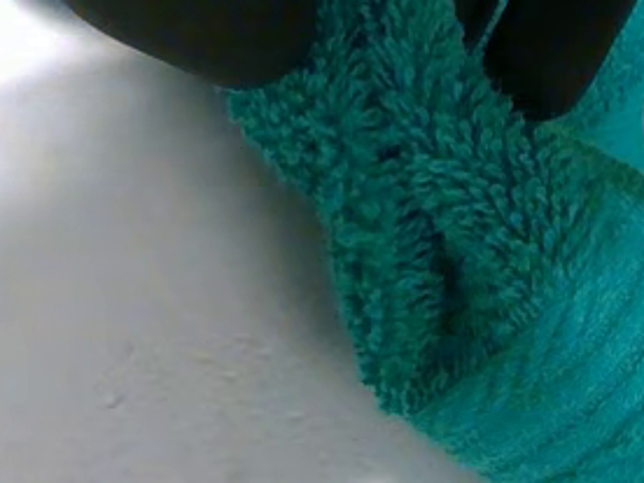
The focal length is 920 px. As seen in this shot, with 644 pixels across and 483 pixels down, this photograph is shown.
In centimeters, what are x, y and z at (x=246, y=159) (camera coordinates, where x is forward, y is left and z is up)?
(14.4, 1.1, 1.3)

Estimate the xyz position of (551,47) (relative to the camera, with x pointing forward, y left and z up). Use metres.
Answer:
(0.124, -0.032, 0.027)

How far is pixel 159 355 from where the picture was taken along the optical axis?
0.131 m

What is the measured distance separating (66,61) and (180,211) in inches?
1.15

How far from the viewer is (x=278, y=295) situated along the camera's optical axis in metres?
0.139

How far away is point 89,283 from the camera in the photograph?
131mm

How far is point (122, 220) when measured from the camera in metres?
0.138

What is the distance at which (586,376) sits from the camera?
0.122 m

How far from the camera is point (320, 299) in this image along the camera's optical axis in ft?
0.464

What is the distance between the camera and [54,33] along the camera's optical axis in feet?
0.469

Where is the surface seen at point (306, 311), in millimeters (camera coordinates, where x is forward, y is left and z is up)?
(140, 2, -10)

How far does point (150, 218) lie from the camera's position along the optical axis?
0.456 feet

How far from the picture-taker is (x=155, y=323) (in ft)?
0.436
